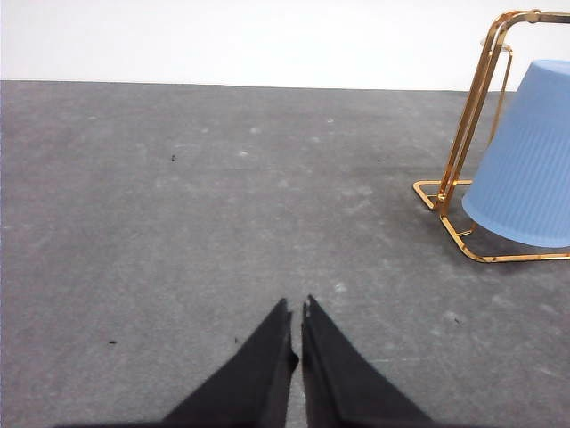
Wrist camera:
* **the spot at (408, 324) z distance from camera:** 0.27 m
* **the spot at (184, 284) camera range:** 0.29 m
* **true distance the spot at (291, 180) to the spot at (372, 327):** 0.20 m
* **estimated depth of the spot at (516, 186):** 0.27 m
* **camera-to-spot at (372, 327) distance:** 0.26 m
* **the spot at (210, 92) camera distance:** 0.66 m
